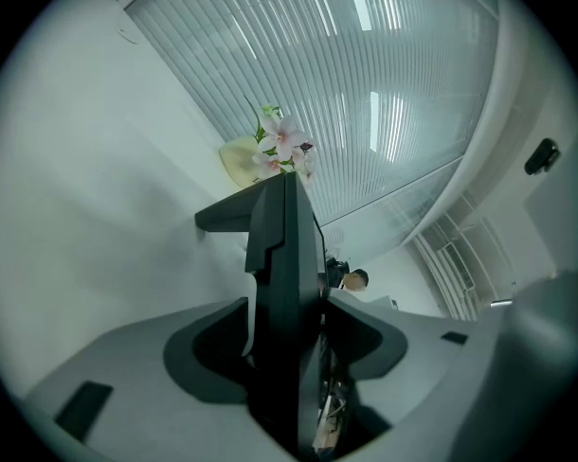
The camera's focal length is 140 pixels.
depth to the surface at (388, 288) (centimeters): 219
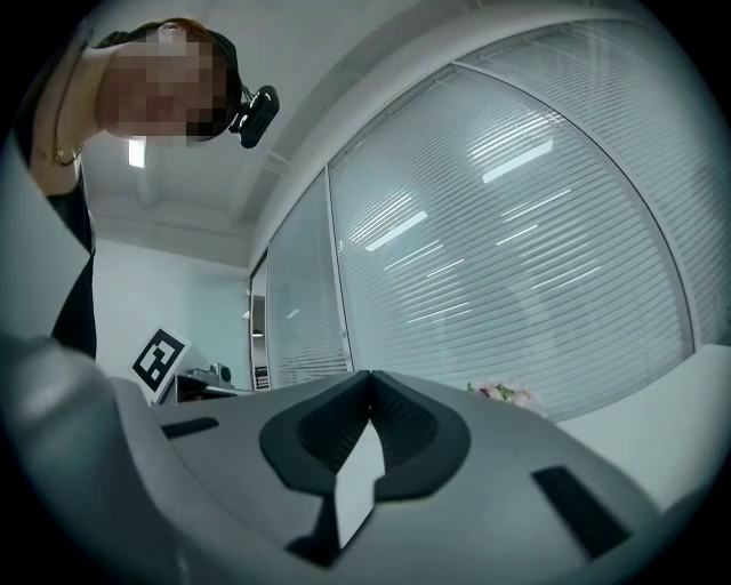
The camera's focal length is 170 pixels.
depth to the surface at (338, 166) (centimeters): 101
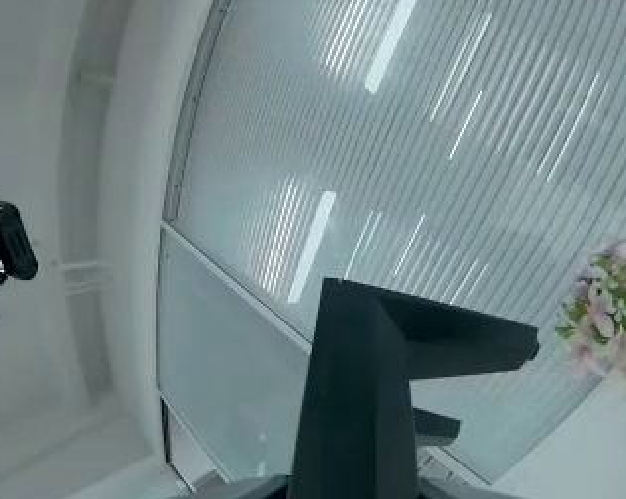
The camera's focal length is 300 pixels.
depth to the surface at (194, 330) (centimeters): 122
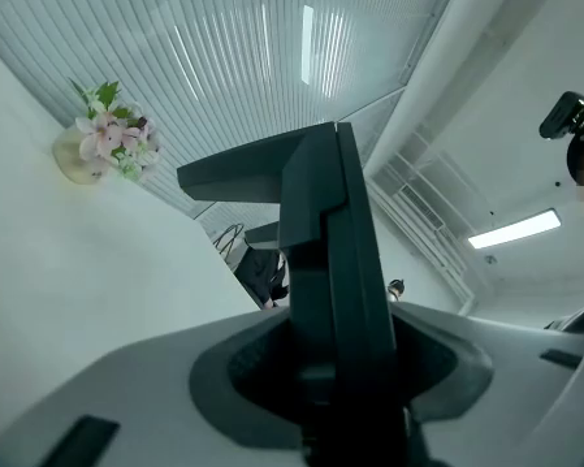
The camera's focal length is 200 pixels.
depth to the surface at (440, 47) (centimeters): 69
